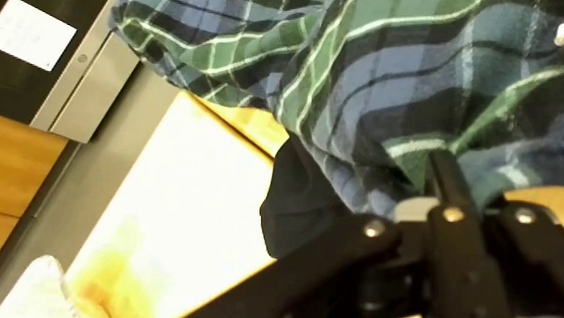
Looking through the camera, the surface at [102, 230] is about 75.5 centimetres away.
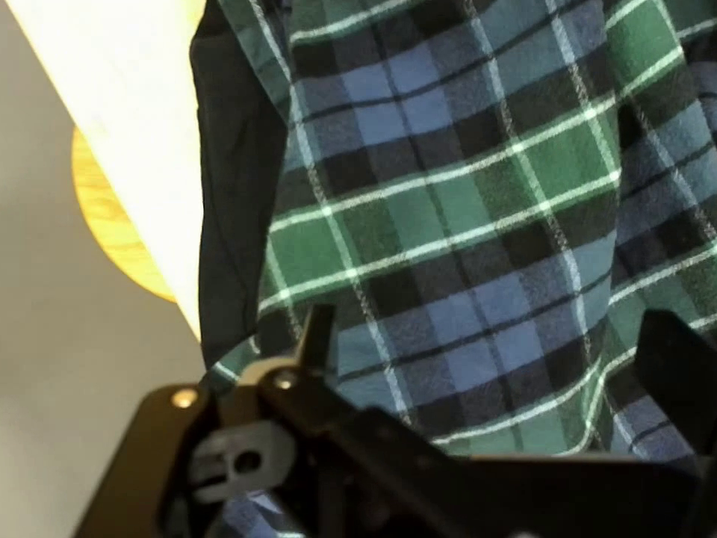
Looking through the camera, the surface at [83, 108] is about 34.4 centimetres away.
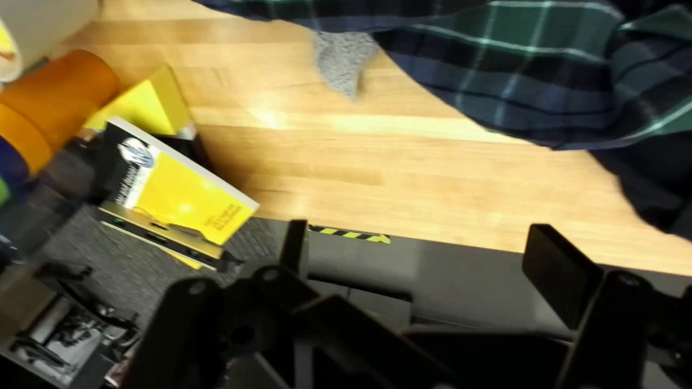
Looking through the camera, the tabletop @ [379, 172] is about 48.0 centimetres away.
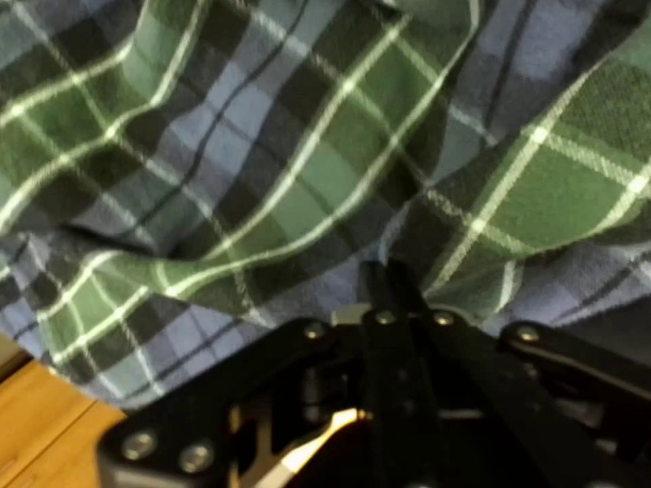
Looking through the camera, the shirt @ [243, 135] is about 20.7 centimetres away.
